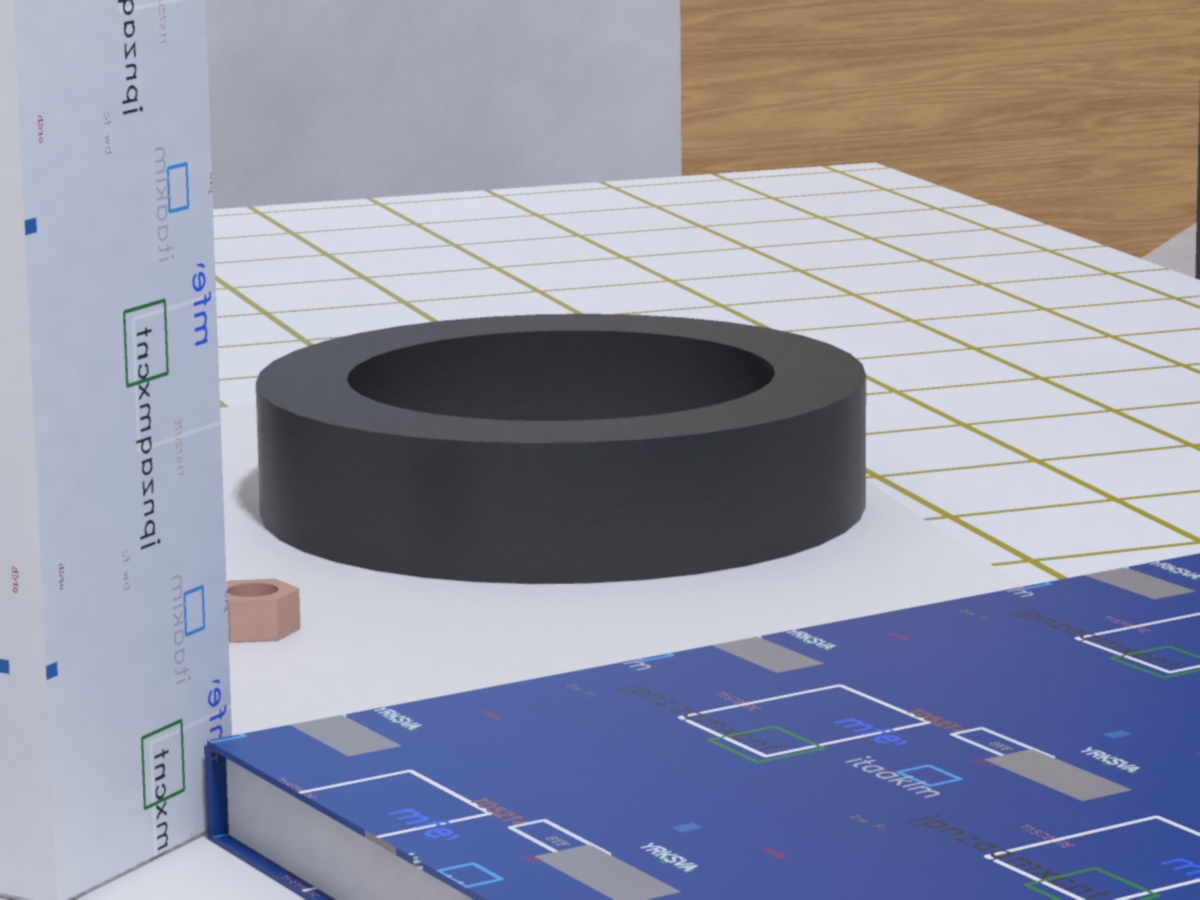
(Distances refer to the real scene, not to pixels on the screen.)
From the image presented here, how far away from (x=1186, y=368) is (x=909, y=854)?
35.9 cm

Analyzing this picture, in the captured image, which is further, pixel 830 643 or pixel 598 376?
pixel 598 376

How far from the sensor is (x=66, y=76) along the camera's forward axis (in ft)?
1.559

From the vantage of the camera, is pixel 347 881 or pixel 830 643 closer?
pixel 347 881

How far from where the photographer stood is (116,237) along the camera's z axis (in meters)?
0.487

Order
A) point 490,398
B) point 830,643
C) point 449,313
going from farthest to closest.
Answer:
point 449,313 > point 490,398 > point 830,643

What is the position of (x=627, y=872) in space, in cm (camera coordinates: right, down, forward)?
(0.3, 5.0, 46.0)

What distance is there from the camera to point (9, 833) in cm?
49.3

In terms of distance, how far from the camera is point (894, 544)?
0.663 meters

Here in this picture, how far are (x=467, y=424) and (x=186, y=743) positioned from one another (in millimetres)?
147

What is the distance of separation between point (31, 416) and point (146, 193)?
3.5cm

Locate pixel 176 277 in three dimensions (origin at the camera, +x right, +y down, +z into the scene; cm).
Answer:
(-5.5, -2.2, 50.0)

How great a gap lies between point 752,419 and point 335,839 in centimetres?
18.0

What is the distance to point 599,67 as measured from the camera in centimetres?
123.8

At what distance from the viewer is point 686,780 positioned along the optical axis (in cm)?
49.4

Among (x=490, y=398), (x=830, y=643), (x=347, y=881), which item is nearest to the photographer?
(x=347, y=881)

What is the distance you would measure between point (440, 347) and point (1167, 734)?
0.784 feet

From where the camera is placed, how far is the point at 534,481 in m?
0.637

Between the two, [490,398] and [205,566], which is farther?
[490,398]

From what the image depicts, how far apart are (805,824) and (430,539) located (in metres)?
0.178

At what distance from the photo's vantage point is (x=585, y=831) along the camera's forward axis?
0.475 meters

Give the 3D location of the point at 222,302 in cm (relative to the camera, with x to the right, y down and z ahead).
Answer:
(-8.7, -3.4, 89.1)

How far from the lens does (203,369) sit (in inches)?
19.96
